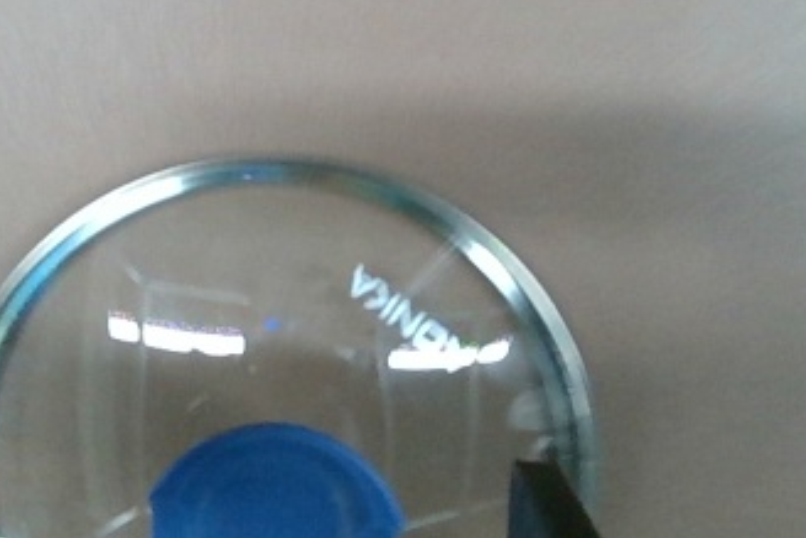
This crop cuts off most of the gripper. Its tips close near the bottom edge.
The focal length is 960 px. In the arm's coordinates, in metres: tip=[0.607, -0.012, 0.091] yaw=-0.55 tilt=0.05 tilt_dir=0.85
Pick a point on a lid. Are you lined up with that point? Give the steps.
Lid: pixel (246, 404)
Spot straight below the gripper: (237, 461)
Error right in the image ~ -0.001 m
Error up in the image ~ -0.008 m (measured in the arm's xy plane; from this camera angle, the point appears above the landing spot)
Image right, in the arm's axes = (cos(yaw), sin(yaw)) = (cos(-0.55), sin(-0.55)) = (0.853, -0.523)
Image up, in the arm's axes = (-sin(yaw), cos(yaw)) = (0.523, 0.853)
Move = error right * image right + error up * image up = -0.001 * (0.853, -0.523) + (-0.008) * (0.523, 0.853) = (-0.005, -0.006) m
New position = tip + move = (0.607, -0.012) + (-0.005, -0.006) = (0.602, -0.018) m
Length of the move = sqrt((-0.005)**2 + (-0.006)**2) = 0.008 m
Lined up (within 0.02 m)? 0.008 < 0.02, so yes
